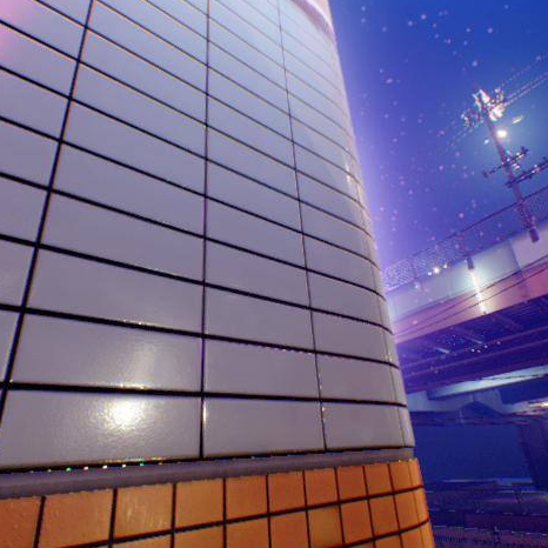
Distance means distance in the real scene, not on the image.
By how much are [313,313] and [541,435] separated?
46091 mm

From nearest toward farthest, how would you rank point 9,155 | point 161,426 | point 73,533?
point 73,533
point 161,426
point 9,155

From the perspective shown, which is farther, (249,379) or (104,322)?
(249,379)

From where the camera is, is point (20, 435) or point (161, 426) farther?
point (161, 426)

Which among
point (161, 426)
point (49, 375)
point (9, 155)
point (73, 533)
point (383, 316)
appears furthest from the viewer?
point (383, 316)

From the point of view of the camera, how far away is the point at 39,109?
5.92ft

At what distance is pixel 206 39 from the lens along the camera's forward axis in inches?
111

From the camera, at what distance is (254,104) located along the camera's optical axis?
2868 mm

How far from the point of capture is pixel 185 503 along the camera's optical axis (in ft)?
4.76

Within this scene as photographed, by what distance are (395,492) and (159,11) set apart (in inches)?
134

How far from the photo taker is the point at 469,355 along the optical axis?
1801cm

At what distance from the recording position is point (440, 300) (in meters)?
16.3

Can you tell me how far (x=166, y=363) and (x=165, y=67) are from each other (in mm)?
1858

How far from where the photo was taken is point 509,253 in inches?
566

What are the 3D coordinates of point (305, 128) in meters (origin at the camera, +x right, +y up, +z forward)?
(0.26, 1.18, 3.17)

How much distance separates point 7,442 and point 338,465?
5.00 feet

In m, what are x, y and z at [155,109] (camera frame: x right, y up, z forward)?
(-0.67, 0.93, 2.24)

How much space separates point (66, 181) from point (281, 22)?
2.92 m

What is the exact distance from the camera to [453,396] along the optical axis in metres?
25.3

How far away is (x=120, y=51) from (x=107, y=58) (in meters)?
0.12

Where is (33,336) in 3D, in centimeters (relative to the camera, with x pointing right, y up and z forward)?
(-88, -23, 140)

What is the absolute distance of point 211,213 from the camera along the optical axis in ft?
7.11

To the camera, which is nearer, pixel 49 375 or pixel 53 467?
pixel 53 467
